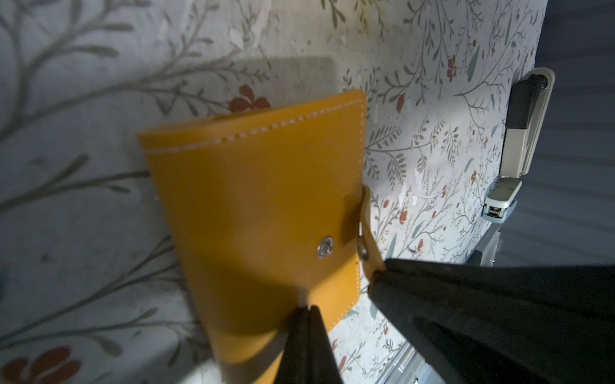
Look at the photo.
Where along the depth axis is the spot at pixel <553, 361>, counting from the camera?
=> 0.051 m
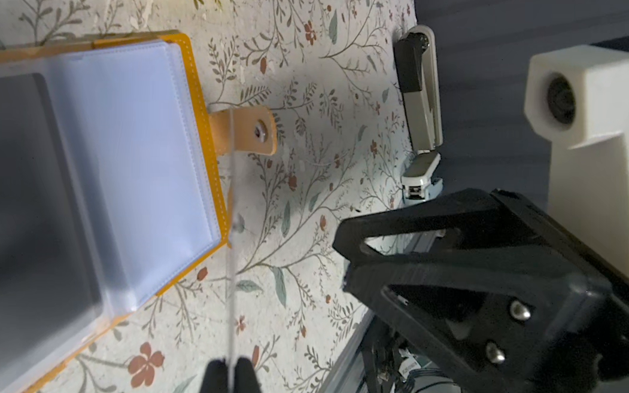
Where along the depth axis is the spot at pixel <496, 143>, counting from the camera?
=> 0.694 m
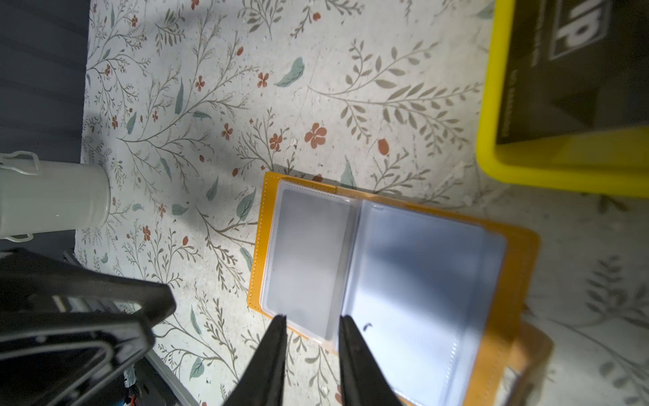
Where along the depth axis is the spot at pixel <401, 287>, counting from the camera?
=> 0.124 m
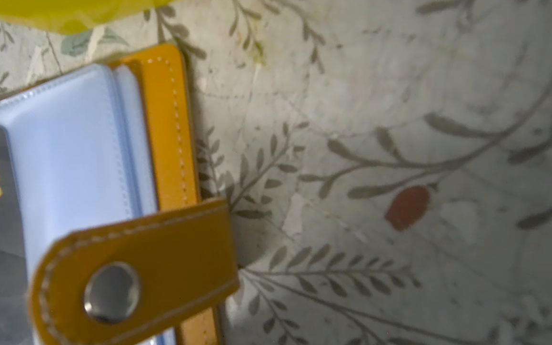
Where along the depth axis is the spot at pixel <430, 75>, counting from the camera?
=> 0.080 m
